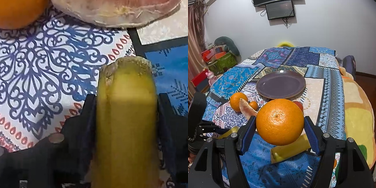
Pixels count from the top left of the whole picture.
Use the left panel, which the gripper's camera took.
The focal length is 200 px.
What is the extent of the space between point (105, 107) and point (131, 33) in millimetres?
68

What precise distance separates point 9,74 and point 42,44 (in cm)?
3.4

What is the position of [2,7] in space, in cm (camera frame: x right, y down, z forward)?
(-6.0, -5.1, 11.3)

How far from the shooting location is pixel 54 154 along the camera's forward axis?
7.9 cm

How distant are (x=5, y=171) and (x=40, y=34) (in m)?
0.107

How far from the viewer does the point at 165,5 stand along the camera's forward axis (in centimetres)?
13.3

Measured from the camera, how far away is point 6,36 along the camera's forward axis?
0.150 meters

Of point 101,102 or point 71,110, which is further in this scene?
point 71,110

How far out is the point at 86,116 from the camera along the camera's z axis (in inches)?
3.99

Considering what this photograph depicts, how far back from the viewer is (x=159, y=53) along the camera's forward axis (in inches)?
5.46

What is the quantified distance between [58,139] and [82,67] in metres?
0.065

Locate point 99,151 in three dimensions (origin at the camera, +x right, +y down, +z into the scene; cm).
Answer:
(0.2, 2.9, 10.1)

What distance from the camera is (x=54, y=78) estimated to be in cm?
13.6

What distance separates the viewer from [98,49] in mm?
140

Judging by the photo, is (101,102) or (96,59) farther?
(96,59)

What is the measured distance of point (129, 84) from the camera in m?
0.105
